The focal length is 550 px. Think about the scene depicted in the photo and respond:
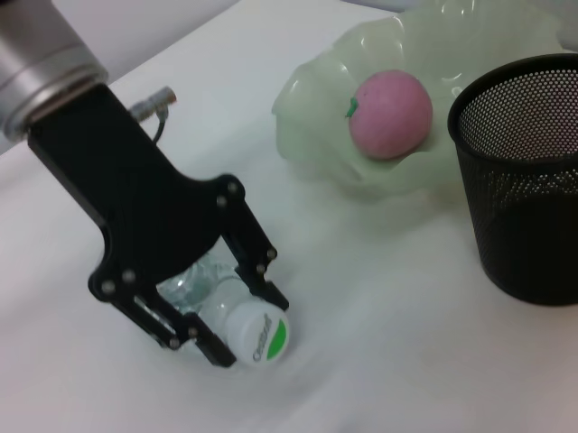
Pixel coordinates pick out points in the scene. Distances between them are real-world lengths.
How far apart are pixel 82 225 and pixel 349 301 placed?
0.303m

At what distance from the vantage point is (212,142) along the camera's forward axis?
550 mm

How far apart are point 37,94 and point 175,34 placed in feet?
2.052

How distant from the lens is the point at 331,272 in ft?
1.205

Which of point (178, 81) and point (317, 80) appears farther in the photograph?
point (178, 81)

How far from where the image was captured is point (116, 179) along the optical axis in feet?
0.812

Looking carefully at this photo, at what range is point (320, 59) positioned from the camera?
480 mm

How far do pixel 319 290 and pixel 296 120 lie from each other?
150mm

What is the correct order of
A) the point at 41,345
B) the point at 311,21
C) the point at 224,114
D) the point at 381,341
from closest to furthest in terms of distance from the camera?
the point at 381,341
the point at 41,345
the point at 224,114
the point at 311,21

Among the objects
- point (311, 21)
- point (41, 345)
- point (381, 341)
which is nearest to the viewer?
point (381, 341)

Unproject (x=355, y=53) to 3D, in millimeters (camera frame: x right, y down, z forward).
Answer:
(53, -145, 484)

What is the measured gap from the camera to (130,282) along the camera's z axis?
0.824ft

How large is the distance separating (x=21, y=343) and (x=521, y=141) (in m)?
0.392

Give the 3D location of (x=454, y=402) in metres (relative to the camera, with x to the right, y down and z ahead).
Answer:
(0.080, 0.093, 0.276)

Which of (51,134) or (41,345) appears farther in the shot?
(41,345)

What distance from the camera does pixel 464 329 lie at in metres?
0.303

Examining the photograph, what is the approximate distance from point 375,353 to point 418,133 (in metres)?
0.170

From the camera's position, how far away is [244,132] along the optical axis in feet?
1.779

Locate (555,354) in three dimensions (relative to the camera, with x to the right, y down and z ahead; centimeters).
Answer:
(13.0, 6.8, 27.4)

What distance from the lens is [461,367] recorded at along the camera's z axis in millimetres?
288

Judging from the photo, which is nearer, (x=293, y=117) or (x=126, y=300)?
(x=126, y=300)

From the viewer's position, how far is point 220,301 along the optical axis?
0.314 metres

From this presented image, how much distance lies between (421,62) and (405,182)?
0.155 metres
